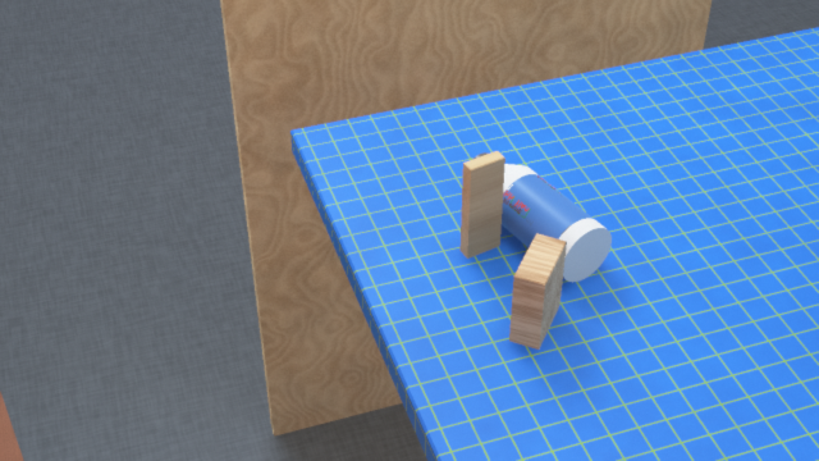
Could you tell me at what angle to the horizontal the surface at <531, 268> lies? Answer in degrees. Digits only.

0

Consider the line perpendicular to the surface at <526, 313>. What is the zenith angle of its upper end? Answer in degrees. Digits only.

90

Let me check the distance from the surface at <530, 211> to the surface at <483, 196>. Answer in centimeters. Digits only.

4.6

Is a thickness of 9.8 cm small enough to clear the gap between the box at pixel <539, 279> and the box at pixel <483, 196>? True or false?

false

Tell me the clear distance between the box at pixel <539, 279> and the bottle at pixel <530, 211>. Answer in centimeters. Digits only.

1.7

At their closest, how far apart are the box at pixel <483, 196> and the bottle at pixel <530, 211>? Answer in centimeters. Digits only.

0.5

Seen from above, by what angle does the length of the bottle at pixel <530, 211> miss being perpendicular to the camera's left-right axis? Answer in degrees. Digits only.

35

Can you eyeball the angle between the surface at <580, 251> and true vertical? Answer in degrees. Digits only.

0

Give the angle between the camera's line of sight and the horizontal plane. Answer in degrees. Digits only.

41

